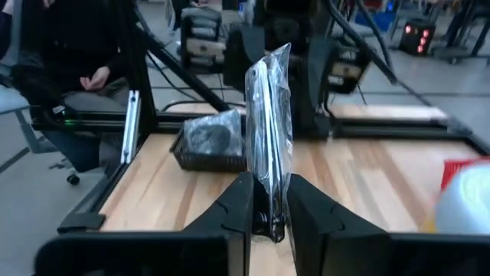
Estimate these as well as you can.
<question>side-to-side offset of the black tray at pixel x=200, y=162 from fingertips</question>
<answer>0.094 meters left</answer>
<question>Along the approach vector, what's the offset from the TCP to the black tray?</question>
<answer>0.314 meters</answer>
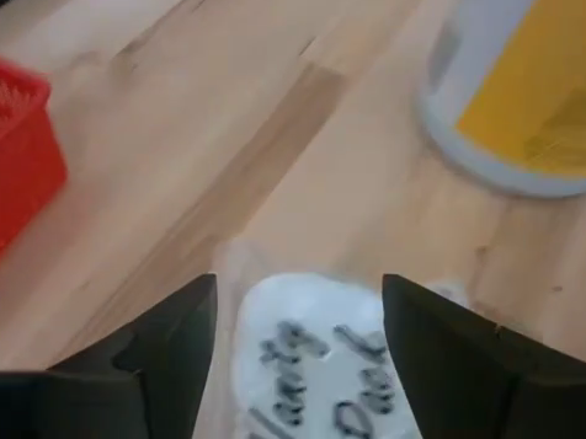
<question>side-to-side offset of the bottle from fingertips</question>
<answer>0.092 meters right</answer>
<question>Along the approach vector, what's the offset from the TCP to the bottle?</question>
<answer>0.059 meters</answer>
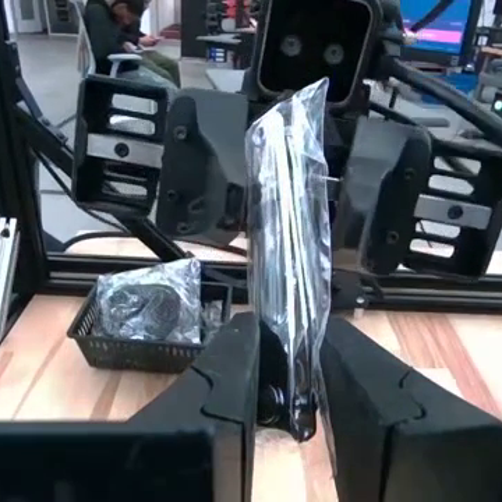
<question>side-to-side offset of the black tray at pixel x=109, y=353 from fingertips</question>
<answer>0.146 meters left</answer>
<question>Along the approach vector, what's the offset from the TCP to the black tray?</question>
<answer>0.290 meters</answer>
